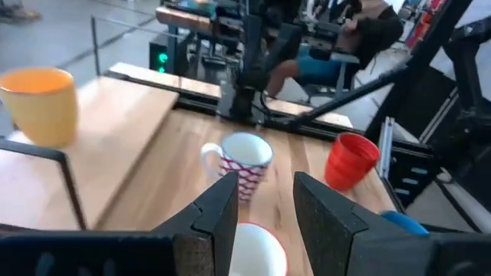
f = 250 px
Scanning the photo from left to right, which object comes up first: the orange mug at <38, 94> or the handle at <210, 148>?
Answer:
The orange mug.
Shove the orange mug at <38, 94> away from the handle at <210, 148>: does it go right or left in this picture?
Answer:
Left.
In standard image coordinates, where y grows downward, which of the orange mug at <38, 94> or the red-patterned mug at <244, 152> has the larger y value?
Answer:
The red-patterned mug.
